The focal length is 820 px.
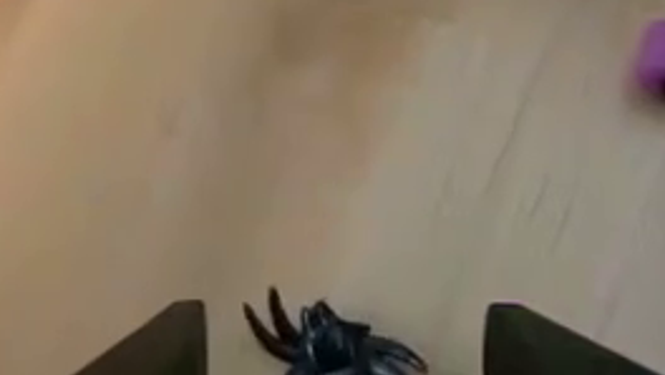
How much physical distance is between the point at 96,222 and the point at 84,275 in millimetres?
10

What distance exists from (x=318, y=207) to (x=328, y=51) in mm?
31

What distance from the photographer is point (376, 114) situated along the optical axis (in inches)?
5.99

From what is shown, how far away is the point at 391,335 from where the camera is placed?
139 mm

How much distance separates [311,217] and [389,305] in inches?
0.84

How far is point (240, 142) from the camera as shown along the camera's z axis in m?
0.154

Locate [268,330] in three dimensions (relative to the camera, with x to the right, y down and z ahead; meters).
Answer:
(-0.011, 0.025, 0.142)

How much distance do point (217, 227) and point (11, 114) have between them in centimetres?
5.2

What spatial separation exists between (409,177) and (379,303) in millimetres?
23

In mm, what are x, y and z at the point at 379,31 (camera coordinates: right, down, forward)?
(9, -30, 158)

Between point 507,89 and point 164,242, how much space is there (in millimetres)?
68

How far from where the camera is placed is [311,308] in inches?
5.53

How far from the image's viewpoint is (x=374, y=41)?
0.515 ft

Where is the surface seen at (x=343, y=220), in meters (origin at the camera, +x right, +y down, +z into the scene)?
(0.002, 0.006, 0.146)

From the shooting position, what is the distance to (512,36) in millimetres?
153

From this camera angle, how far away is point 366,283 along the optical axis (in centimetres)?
14.2

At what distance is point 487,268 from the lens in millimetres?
140

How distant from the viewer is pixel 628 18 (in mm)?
151
